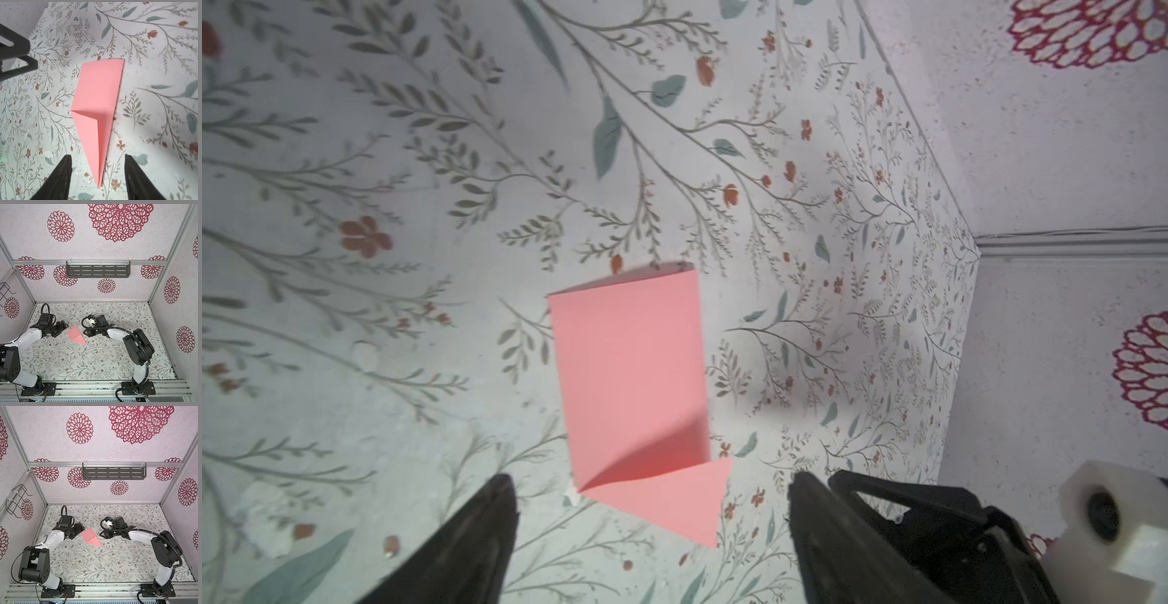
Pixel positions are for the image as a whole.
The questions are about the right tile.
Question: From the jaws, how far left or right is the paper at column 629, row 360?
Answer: Looks like 0.5 inches to the left.

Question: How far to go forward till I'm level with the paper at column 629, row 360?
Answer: The paper at column 629, row 360 is 4.0 inches ahead.

